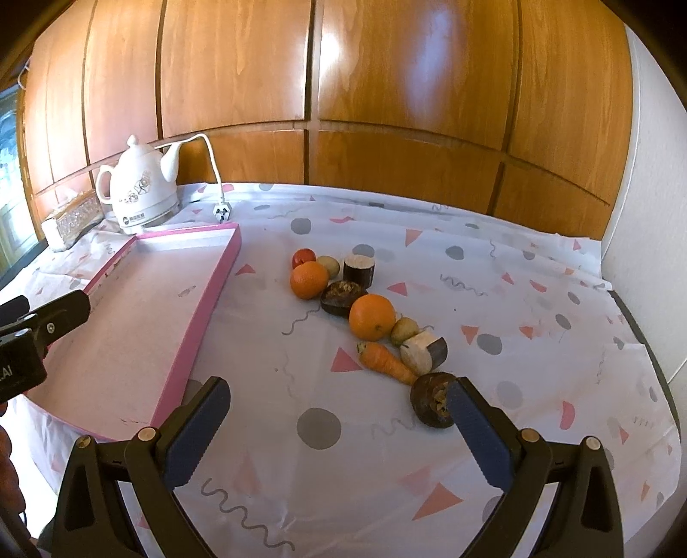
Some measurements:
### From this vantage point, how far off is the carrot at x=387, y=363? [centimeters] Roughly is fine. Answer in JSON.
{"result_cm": 20}

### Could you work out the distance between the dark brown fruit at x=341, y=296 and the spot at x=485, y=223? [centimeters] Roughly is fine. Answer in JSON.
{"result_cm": 38}

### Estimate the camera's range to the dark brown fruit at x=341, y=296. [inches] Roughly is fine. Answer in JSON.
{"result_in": 10}

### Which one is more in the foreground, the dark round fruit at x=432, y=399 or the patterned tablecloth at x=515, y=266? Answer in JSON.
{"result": "dark round fruit"}

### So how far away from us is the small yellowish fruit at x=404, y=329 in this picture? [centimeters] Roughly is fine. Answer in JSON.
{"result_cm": 22}

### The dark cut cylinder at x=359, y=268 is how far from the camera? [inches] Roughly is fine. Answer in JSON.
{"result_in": 11}

